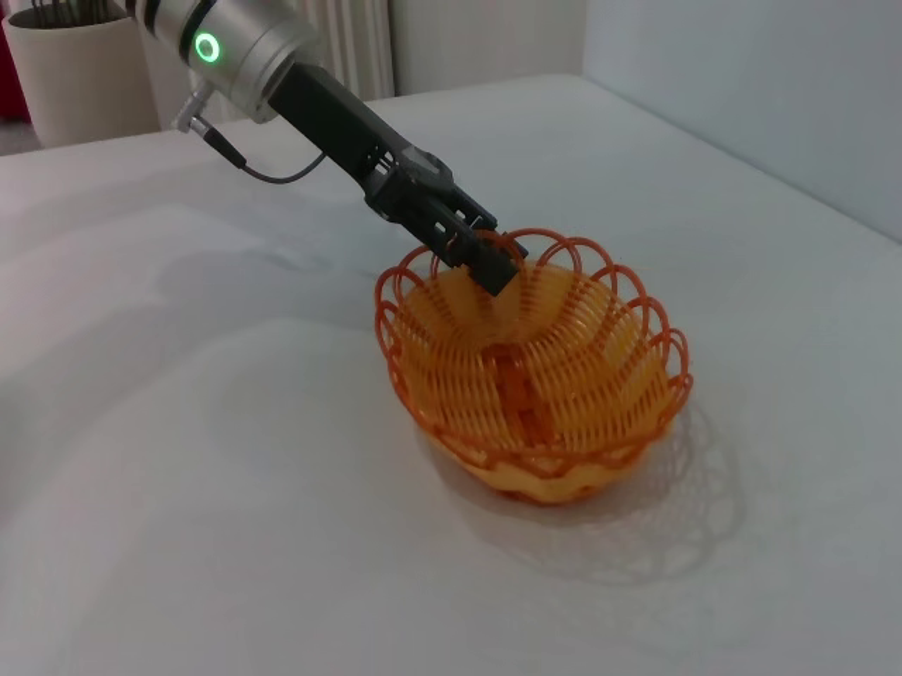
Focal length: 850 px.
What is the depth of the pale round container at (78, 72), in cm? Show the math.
Real size ≈ 27.5 cm
Edges: (19, 82), (143, 55)
Apparent size = √((143 - 19)² + (82 - 55)²) = 127 px
Distance = focal length × real size / apparent size = 850 × 27.5 / 127 = 184.1 cm
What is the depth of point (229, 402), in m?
0.410
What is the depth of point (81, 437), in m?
0.392
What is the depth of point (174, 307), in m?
0.488
